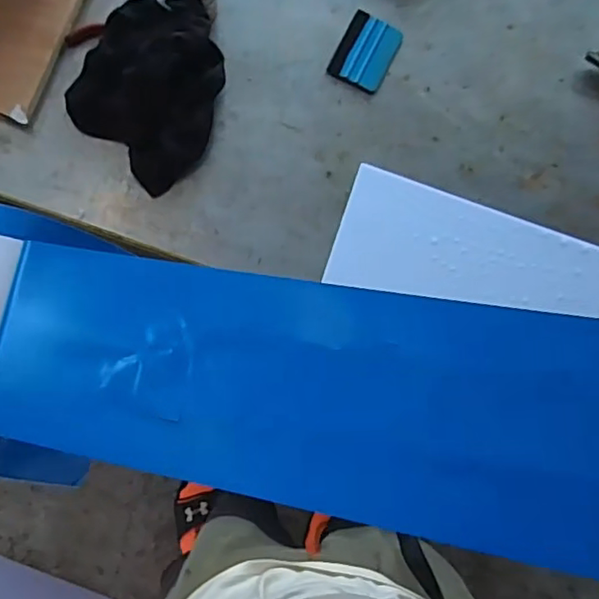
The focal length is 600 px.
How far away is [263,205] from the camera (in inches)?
30.26

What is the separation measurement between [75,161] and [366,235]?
0.38 metres

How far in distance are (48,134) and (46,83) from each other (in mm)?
66

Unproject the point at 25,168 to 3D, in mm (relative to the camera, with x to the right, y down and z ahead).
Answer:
(-343, -161, 738)

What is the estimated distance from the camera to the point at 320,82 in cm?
81.4

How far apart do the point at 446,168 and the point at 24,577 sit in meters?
1.15

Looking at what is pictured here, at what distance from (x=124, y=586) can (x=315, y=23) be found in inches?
48.13

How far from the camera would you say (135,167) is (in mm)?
753

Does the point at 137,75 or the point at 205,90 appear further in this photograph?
the point at 205,90

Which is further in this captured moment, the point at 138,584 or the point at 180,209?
the point at 138,584

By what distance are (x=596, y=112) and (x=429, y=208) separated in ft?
0.90

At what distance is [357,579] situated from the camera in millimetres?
567

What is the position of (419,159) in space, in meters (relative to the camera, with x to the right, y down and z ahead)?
(0.153, -0.179, 0.808)

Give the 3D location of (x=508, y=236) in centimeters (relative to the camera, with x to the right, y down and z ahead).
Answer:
(26.0, -7.6, 78.5)

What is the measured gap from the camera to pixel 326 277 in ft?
2.52

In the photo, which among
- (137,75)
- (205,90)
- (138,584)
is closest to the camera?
(137,75)

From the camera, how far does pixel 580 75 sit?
854 mm

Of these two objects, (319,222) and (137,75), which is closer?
(137,75)

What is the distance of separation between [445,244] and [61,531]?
109.9cm

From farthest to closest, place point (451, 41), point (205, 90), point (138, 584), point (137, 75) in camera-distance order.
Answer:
1. point (138, 584)
2. point (451, 41)
3. point (205, 90)
4. point (137, 75)

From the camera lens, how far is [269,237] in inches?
30.05

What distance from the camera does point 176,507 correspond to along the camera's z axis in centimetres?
133.4

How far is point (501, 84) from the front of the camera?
2.767 feet
